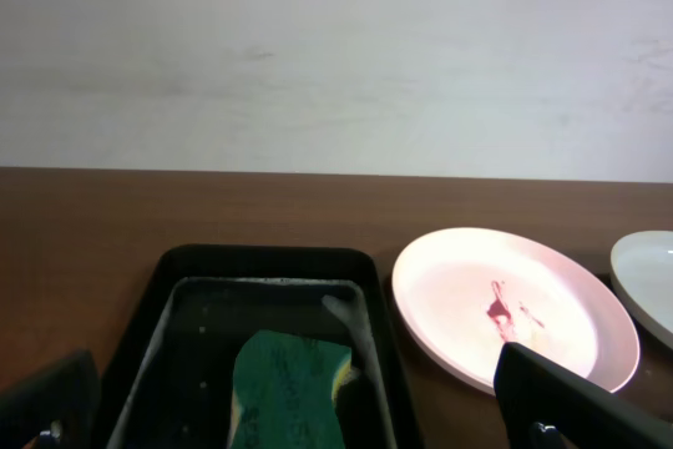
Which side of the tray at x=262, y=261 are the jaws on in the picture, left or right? right
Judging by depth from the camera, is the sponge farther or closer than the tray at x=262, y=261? closer
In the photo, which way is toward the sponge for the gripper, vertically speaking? down
